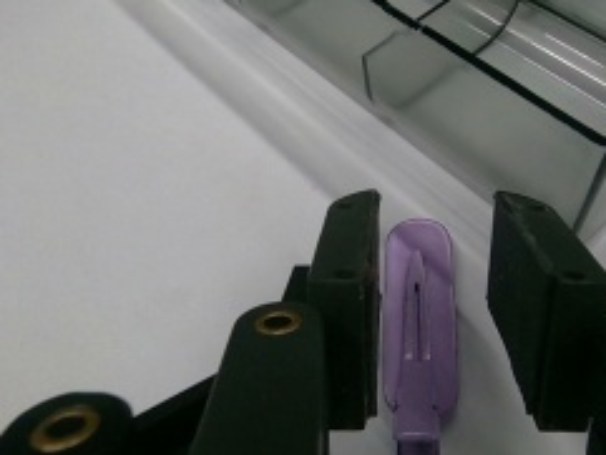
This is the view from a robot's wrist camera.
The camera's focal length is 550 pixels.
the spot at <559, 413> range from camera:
6.8 cm
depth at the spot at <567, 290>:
6.2 cm
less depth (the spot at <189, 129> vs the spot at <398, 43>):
the spot at <398, 43>
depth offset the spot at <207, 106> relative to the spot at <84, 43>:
-2.6 cm
